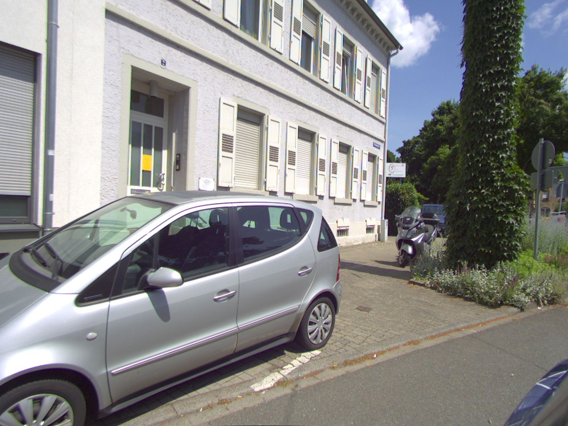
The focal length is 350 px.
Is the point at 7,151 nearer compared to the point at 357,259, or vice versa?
the point at 7,151

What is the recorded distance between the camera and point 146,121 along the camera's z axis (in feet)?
22.6

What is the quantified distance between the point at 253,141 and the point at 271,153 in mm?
561

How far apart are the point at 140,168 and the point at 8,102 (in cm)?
240

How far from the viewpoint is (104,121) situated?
18.2 ft

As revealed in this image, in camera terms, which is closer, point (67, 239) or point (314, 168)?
point (67, 239)

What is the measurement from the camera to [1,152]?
180 inches

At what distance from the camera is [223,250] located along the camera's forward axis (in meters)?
4.54

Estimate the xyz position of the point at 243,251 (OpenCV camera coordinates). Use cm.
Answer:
(-50, 46, 434)

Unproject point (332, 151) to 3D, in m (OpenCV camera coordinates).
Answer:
(1.58, -1.96, 11.76)

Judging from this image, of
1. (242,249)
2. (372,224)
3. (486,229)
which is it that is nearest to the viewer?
(242,249)

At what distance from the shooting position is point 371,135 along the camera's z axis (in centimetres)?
1447

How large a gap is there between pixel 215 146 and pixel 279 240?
4243mm

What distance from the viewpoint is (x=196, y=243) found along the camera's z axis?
11.7ft

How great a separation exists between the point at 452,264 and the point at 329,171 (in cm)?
554

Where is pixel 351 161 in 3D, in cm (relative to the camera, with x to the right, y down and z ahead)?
(245, -182, 1312)

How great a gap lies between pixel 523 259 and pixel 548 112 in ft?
74.7

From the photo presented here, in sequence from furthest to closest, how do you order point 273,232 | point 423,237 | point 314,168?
1. point 314,168
2. point 423,237
3. point 273,232

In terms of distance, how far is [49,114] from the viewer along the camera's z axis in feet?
15.5

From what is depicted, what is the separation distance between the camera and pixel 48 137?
4.78 metres

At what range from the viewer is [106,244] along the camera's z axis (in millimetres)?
2481

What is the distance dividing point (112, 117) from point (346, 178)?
9106mm

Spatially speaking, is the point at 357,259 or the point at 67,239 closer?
the point at 67,239
